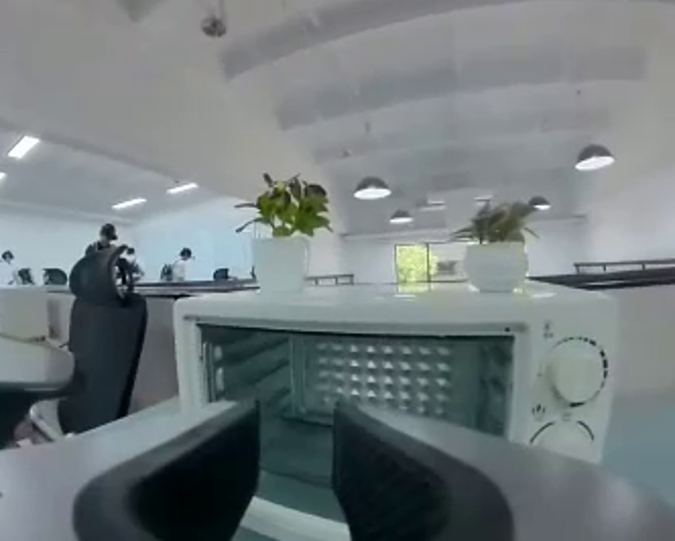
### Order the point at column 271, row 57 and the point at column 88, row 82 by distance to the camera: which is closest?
The point at column 88, row 82

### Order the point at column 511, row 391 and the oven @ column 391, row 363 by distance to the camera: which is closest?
The point at column 511, row 391

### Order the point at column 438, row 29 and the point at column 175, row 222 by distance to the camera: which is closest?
The point at column 438, row 29

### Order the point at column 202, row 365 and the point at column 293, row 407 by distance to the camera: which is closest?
The point at column 202, row 365

